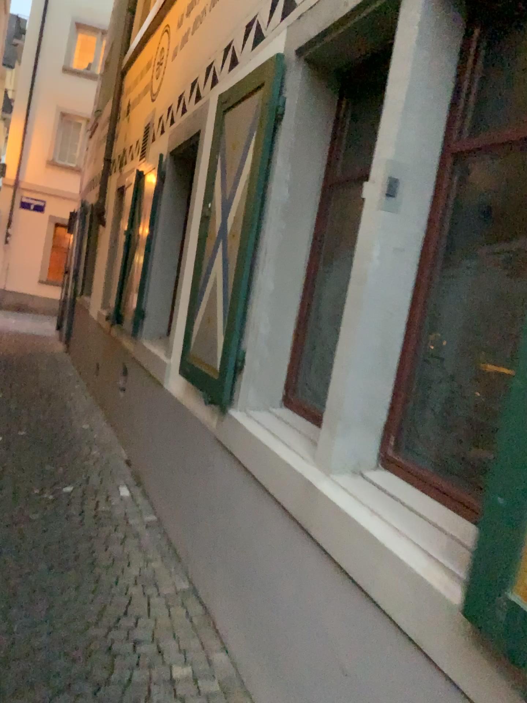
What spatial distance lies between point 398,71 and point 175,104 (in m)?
3.34

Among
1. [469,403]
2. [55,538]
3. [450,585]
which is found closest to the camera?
[450,585]

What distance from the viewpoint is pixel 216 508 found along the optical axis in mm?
2586

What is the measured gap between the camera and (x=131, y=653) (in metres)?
2.15

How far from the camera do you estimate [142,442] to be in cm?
422

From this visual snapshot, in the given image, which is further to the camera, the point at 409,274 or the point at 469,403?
the point at 409,274

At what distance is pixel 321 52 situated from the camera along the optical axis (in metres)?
2.33

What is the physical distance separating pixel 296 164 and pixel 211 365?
40.1 inches

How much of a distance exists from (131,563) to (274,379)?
1.17 m

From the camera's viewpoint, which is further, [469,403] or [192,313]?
[192,313]

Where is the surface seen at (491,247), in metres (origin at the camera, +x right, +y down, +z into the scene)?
(0.63, -0.27, 1.63)

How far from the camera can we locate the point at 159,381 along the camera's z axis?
3.94 meters

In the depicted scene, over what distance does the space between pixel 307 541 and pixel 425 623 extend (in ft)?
1.90

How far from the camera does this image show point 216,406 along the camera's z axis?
2.70 metres

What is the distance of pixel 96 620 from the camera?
233cm

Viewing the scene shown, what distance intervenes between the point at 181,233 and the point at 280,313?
1911 millimetres

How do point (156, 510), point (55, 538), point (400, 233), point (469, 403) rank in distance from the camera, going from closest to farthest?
point (469, 403), point (400, 233), point (55, 538), point (156, 510)

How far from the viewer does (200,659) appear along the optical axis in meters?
2.17

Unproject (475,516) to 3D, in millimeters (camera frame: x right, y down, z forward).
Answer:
(515, 418, 1422)

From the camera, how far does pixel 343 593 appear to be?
1.55 meters

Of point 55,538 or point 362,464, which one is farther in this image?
point 55,538

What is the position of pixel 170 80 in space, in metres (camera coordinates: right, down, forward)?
(-0.79, -2.25, 4.99)

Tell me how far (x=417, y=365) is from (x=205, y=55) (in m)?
3.23
